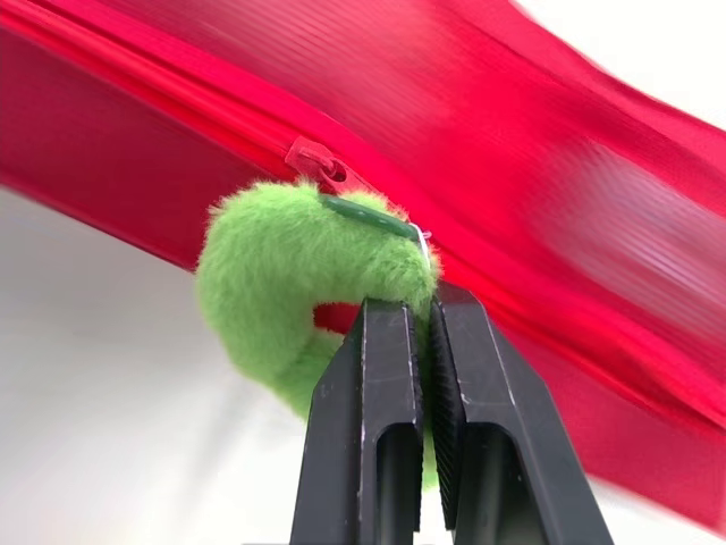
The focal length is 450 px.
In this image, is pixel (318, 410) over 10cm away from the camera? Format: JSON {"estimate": false}
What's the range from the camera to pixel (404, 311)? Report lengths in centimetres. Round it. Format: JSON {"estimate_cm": 8}
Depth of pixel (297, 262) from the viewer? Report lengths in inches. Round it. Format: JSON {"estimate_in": 3}
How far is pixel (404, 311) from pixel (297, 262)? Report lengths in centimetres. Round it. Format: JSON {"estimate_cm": 2}
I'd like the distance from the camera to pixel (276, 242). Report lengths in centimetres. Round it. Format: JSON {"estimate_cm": 9}
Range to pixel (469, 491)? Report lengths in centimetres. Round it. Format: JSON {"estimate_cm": 6}
